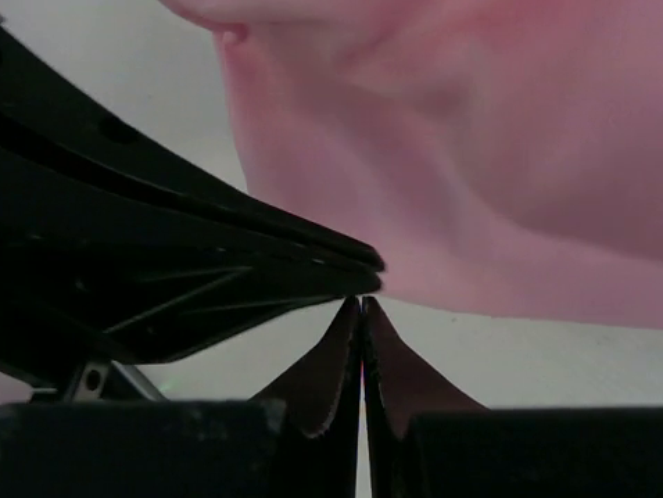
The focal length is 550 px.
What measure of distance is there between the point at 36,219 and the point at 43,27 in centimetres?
41.1

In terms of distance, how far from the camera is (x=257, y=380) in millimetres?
432

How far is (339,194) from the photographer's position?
242 mm

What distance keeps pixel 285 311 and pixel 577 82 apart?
112mm

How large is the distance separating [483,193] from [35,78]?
14.1 centimetres

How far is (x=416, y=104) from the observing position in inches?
7.85

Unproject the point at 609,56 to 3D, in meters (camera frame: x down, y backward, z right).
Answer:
(-0.055, -0.148, 0.079)

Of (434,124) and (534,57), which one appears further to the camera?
(434,124)

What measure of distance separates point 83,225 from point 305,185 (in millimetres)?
135

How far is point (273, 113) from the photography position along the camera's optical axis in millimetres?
250

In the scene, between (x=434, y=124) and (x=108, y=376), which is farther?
(x=434, y=124)

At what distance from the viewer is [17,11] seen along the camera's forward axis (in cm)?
47.1

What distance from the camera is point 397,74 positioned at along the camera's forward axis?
0.645 feet

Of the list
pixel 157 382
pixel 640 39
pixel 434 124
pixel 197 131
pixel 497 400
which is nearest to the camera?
pixel 640 39

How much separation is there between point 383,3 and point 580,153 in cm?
8.0

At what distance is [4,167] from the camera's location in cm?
11.7

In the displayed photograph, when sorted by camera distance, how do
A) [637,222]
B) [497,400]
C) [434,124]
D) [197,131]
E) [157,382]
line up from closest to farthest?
1. [637,222]
2. [434,124]
3. [497,400]
4. [197,131]
5. [157,382]

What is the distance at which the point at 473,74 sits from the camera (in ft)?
0.580

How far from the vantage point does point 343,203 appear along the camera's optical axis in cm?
24.1

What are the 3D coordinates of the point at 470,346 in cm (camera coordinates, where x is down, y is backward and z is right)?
(4.7, -26.1, 6.7)

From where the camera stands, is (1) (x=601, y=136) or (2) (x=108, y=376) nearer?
(1) (x=601, y=136)

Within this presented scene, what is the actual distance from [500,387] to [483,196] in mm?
110

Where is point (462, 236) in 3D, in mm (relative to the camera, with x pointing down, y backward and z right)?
(-5, -208, 51)
